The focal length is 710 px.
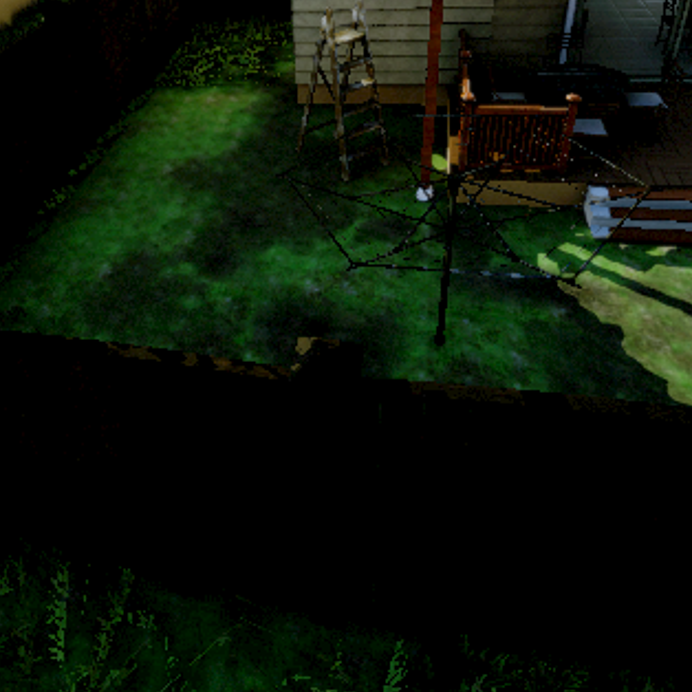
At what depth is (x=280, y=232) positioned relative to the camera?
8.93 meters

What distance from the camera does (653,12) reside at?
529 inches

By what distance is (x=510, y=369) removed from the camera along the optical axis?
731cm

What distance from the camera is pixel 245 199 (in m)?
9.50

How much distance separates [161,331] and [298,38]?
605 cm

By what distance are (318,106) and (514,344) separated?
6.08 m

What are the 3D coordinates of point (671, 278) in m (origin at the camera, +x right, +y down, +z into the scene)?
(3.35, -0.83, 8.35)

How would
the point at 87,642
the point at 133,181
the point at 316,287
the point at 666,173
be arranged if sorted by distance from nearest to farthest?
the point at 87,642 < the point at 316,287 < the point at 666,173 < the point at 133,181

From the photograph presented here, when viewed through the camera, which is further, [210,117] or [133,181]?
[210,117]

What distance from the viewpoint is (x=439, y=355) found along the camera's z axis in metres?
7.41

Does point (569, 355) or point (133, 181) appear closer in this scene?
point (569, 355)

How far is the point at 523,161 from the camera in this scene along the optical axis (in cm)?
945

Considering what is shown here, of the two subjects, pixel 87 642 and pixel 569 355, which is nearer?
pixel 87 642

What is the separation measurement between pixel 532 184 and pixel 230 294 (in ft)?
13.2

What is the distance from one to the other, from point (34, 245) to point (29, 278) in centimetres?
73

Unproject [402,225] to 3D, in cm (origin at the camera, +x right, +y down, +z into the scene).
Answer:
(66, -157, 904)

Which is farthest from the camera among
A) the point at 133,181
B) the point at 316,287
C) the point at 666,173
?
the point at 133,181

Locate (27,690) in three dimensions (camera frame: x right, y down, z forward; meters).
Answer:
(-2.20, 2.31, 4.97)

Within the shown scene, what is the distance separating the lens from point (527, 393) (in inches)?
150

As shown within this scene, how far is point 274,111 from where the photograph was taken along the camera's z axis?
11543mm

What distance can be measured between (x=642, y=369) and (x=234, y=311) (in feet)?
13.0

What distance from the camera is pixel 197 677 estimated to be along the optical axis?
5136 millimetres

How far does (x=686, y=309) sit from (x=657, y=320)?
0.36 m
